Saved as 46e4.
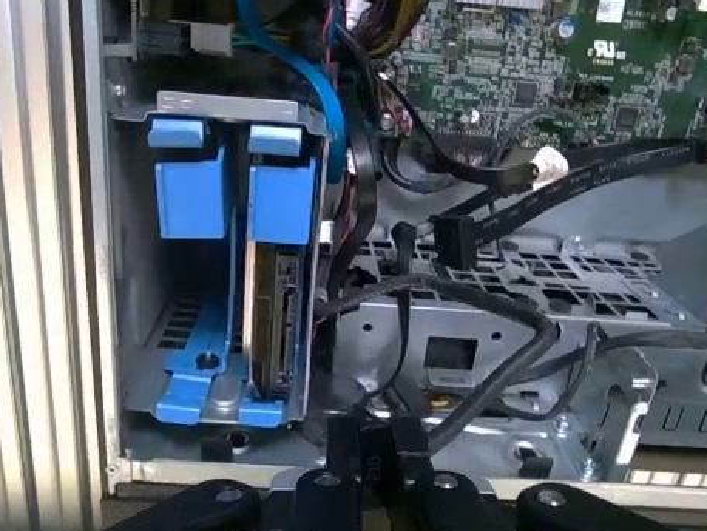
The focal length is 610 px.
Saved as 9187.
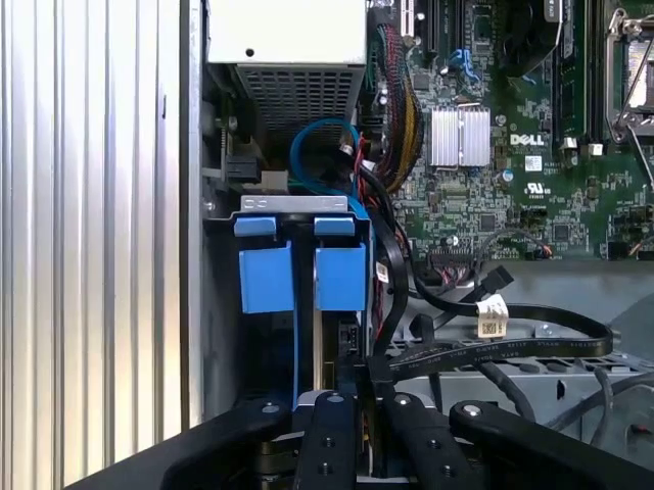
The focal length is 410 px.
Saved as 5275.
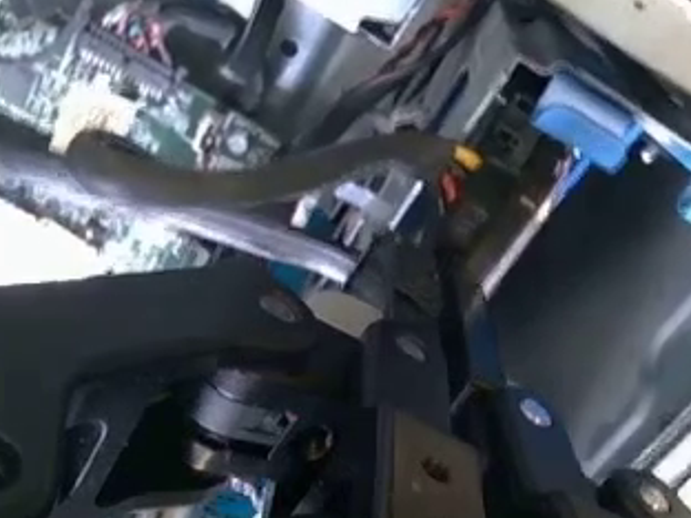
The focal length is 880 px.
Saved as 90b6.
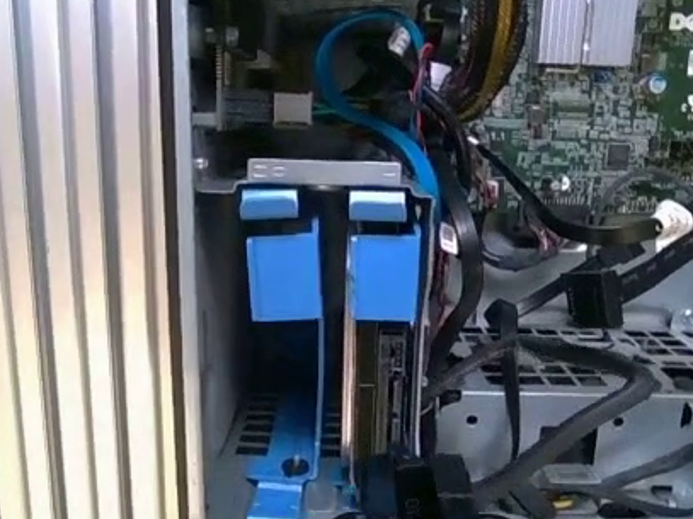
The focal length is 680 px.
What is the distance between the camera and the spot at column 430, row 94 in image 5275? Looks like 19.9 centimeters.
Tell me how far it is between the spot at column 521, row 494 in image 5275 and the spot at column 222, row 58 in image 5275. I get 21.8 centimeters.
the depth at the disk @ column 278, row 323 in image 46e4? Close to 22.3 centimeters.
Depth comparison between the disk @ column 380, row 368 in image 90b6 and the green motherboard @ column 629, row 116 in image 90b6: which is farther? My answer is the green motherboard.
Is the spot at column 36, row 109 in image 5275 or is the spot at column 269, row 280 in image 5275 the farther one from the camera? The spot at column 36, row 109 in image 5275 is the farther one.
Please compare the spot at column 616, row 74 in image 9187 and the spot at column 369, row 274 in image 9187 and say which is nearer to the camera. The spot at column 369, row 274 in image 9187 is closer.
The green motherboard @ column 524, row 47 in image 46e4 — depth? Approximately 31.5 centimeters.
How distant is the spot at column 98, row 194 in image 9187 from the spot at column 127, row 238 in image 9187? The distance is about 4.1 centimeters.
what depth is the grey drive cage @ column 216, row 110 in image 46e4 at I'd say 18.8 centimeters.
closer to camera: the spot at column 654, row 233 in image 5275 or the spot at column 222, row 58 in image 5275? The spot at column 654, row 233 in image 5275, I think.
